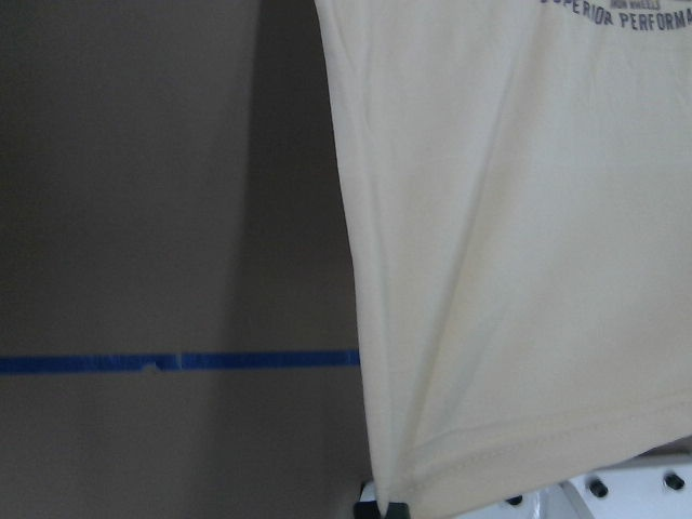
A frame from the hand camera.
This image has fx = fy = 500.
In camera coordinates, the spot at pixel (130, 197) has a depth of 0.278 meters.
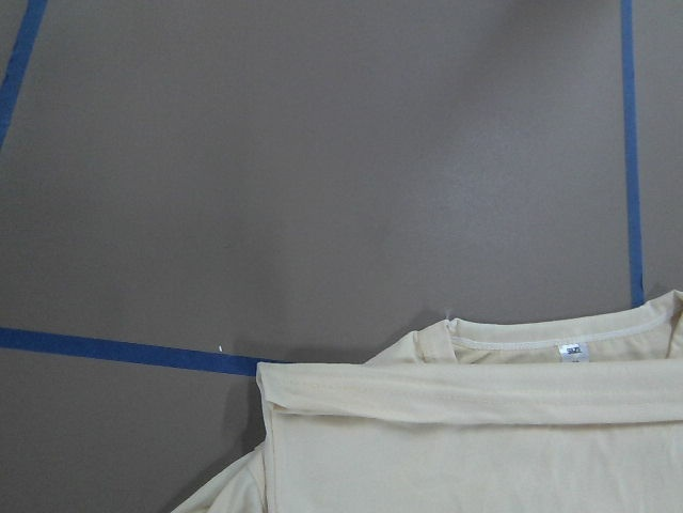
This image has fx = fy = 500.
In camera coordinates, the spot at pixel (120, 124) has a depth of 0.286 meters.
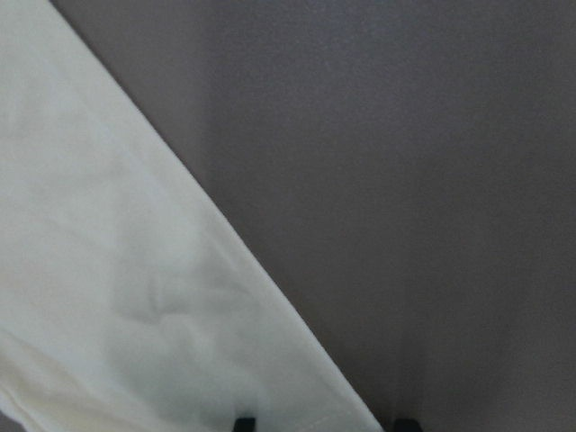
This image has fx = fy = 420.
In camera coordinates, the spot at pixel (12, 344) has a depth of 0.149 meters.
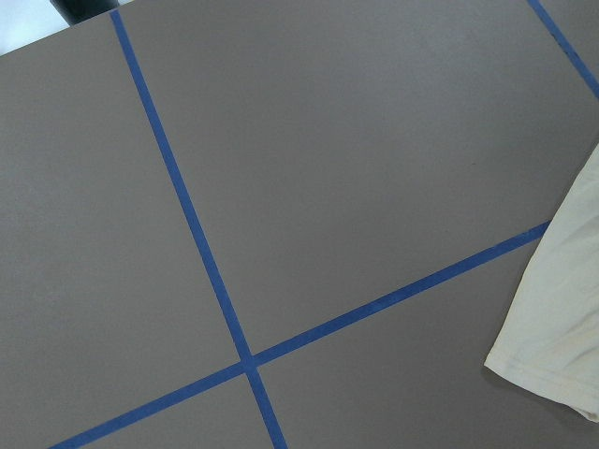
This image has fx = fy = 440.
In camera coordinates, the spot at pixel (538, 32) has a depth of 0.433 meters.
